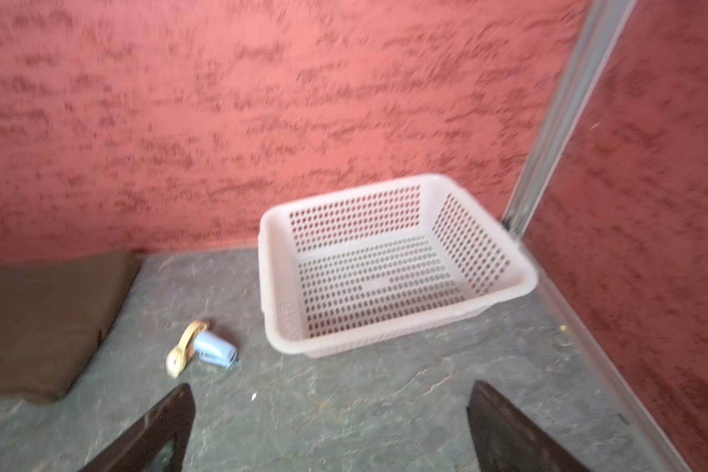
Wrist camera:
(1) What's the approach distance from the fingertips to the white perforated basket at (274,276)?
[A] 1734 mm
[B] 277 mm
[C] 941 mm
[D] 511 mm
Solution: B
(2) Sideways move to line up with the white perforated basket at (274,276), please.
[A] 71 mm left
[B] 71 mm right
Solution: A
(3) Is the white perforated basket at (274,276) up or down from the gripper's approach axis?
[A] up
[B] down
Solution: B
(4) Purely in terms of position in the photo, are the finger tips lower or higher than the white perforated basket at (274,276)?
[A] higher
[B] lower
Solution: B
